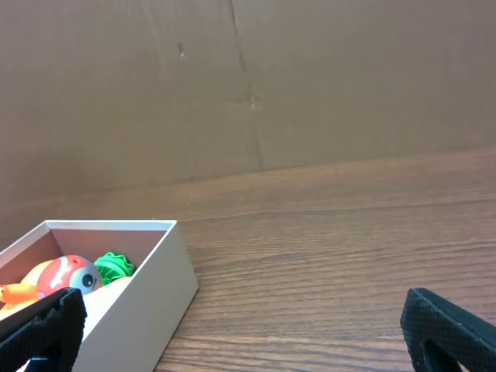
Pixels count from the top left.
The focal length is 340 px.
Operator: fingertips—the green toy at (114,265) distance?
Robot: About 31.5cm straight-line.
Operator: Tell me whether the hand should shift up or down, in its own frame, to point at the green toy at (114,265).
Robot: It's down.
